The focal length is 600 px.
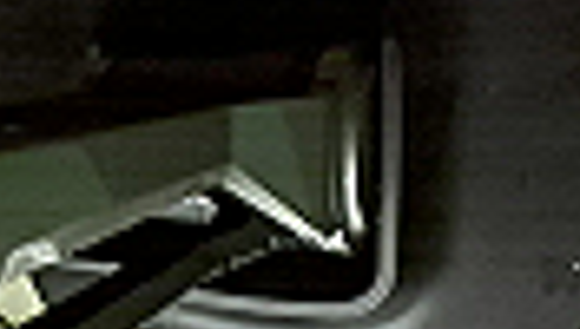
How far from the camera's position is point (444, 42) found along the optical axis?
14.14 inches

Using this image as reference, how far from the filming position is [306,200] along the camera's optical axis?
0.29 metres

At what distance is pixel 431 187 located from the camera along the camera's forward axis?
0.37 metres

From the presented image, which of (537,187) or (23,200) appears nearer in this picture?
(23,200)

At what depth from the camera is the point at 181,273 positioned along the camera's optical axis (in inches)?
9.02

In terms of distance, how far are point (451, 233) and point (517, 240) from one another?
0.126ft

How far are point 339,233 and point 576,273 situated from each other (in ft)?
0.48

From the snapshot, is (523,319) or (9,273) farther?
(523,319)

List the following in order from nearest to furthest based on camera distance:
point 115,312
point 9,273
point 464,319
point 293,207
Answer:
point 9,273
point 115,312
point 293,207
point 464,319

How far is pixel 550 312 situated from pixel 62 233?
0.998 ft

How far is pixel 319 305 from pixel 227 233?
14.1 cm

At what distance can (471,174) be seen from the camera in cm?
36.0

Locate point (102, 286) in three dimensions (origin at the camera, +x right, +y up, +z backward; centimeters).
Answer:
(-6.6, -4.3, -20.8)

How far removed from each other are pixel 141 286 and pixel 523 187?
0.24 metres

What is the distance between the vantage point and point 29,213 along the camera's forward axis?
5.61 inches

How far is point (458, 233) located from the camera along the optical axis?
1.199ft

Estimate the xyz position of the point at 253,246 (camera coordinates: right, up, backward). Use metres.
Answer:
(-0.017, -0.038, -0.271)

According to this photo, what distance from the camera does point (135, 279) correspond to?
215mm

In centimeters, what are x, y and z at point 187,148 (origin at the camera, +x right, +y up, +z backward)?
(-3.5, 0.5, -20.7)

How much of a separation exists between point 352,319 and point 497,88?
0.568ft

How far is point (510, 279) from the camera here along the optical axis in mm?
359

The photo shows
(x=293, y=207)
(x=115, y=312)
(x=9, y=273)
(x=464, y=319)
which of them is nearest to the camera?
(x=9, y=273)

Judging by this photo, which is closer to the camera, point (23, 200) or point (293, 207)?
point (23, 200)
